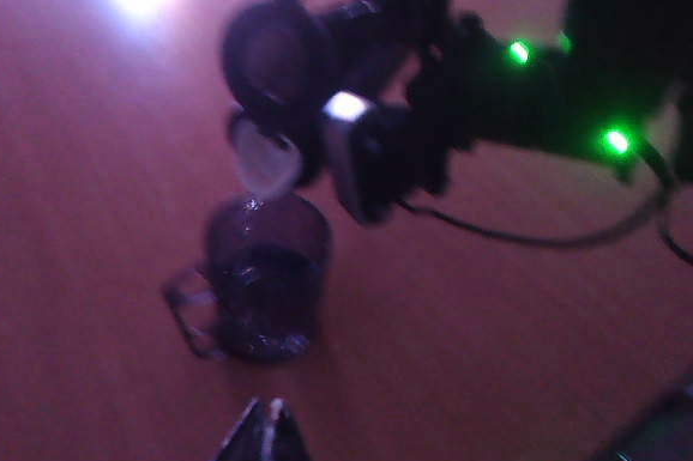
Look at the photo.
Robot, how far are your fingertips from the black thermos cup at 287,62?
16.0 centimeters
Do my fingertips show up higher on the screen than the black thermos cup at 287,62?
no
